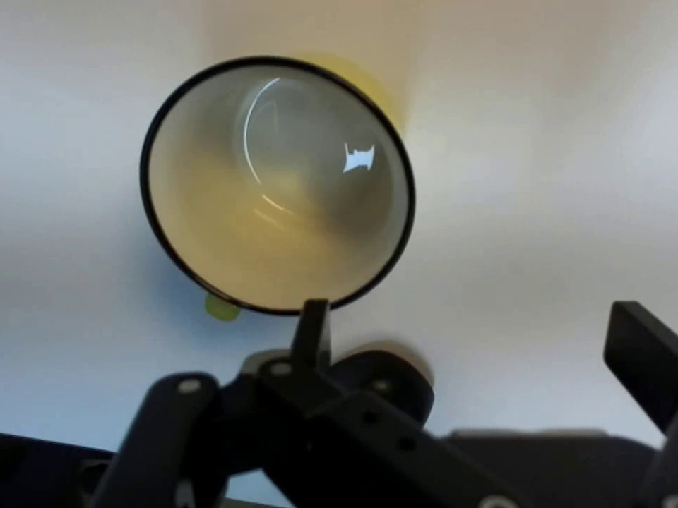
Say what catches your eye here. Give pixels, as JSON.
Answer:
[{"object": "cup", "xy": [237, 247]}]

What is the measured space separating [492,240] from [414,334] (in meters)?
0.074

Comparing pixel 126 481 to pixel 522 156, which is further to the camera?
pixel 522 156

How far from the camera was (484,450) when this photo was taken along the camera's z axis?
8.9cm

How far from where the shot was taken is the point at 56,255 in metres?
0.306

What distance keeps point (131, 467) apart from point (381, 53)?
0.651 feet

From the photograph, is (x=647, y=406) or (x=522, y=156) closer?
(x=647, y=406)

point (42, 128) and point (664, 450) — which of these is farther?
point (42, 128)

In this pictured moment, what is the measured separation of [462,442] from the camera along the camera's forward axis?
3.58 inches

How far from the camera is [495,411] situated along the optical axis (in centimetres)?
32.6

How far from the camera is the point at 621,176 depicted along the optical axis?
246mm

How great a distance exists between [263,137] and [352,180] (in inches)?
1.89

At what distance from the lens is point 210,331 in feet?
1.053

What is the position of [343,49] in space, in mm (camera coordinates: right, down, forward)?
(2, -92, 233)

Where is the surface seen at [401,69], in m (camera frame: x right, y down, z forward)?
(0.029, -0.084, 0.235)

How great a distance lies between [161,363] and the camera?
0.338m

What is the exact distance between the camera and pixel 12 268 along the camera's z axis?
31.4 cm

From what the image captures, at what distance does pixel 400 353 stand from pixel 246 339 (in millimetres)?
94
